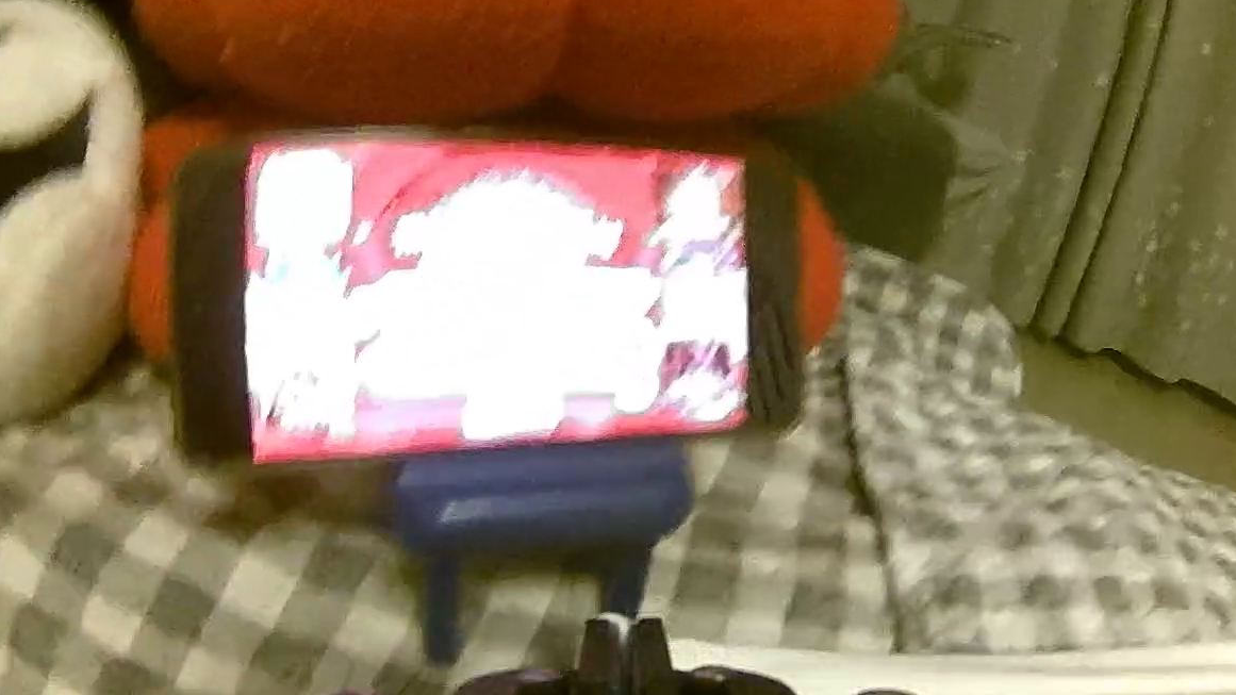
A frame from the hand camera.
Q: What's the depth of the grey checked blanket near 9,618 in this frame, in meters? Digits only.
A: 0.172
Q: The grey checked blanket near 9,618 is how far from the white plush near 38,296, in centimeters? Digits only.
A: 11.0
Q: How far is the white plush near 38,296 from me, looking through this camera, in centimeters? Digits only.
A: 21.3
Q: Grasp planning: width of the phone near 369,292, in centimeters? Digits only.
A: 7.6
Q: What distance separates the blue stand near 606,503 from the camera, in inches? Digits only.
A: 7.4
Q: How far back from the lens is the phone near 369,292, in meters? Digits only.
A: 0.176
